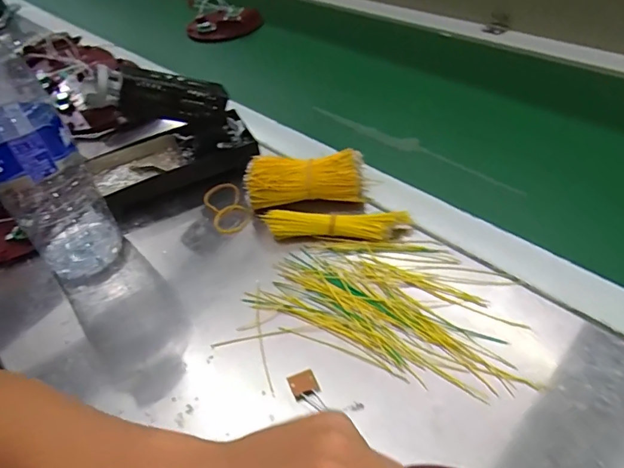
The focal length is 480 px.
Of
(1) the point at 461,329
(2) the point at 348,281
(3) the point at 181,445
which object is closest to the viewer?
(3) the point at 181,445

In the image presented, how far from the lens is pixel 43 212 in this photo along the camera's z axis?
1.258 ft

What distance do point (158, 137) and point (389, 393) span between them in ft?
1.180

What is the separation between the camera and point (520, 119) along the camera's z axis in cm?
53.2

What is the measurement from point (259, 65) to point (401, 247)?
56.3cm

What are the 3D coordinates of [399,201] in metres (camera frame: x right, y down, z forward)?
(0.076, -0.028, 0.417)

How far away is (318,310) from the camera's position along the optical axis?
1.120 feet

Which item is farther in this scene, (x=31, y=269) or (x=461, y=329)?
(x=31, y=269)

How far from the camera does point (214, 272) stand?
19.35 inches

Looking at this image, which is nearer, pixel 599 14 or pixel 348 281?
pixel 348 281

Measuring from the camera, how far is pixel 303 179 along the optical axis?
0.414 meters

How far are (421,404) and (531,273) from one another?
14.9 cm

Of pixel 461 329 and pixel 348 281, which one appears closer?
pixel 461 329

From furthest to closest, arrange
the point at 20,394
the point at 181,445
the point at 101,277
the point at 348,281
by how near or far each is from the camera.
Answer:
the point at 101,277 > the point at 348,281 > the point at 20,394 > the point at 181,445

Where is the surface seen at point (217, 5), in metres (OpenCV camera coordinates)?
(-0.156, -0.376, 0.788)

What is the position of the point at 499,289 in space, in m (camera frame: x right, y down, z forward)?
(0.133, 0.039, 0.340)

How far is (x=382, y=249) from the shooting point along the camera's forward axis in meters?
0.375

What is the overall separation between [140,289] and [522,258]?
1.067 ft

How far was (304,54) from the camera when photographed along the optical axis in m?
0.815

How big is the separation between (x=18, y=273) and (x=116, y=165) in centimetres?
14.1

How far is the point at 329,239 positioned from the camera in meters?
0.390

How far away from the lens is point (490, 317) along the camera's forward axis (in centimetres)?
32.3

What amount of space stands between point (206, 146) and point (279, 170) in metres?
0.099
